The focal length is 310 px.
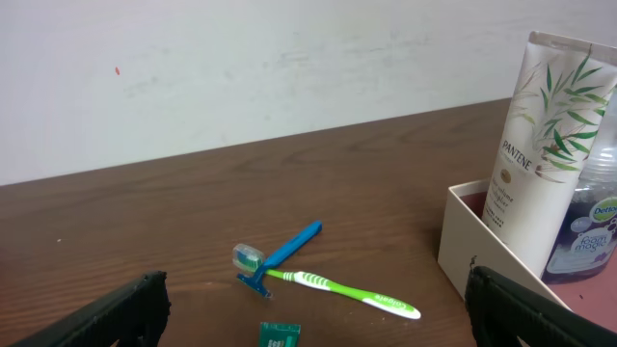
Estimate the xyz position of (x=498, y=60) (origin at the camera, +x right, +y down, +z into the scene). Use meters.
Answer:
(0.376, -0.229, 0.623)

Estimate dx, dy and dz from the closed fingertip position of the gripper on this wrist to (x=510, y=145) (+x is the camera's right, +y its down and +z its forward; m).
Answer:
(0.134, -0.053, 0.113)

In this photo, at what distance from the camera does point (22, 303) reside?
32.5cm

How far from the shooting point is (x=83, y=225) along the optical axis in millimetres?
437

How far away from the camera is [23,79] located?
19.40 inches

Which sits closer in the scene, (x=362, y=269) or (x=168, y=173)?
(x=362, y=269)

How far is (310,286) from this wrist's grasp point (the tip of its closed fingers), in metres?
0.218

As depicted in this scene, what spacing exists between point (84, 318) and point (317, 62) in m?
0.550

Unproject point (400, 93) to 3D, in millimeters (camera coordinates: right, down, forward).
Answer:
(176, -161, 619)

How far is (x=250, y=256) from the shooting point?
319mm

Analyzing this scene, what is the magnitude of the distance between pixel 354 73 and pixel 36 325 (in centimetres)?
55.8

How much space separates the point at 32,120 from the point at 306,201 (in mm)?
492

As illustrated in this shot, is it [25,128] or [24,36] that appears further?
[25,128]

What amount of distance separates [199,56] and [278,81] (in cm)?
13.8

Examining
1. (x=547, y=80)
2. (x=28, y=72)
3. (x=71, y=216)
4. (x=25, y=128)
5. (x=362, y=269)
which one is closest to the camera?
(x=547, y=80)

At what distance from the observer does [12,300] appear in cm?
33.0

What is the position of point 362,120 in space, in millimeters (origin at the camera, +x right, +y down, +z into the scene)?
(104, -109, 633)

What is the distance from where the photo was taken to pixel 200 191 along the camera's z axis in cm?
47.9

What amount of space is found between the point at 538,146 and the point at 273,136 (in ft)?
1.577

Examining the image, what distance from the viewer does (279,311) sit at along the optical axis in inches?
11.23

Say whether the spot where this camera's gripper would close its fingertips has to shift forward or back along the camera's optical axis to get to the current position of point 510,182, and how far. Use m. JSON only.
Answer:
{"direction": "forward", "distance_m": 0.114}

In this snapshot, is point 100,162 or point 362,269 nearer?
point 362,269

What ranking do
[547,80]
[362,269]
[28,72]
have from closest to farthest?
[547,80], [362,269], [28,72]

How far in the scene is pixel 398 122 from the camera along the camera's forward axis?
618 millimetres

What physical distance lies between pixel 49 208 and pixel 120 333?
54.6 cm

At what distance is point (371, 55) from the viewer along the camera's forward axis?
572 mm

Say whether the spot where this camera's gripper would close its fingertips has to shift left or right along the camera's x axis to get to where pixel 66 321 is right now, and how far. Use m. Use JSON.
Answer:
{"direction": "left", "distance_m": 0.049}
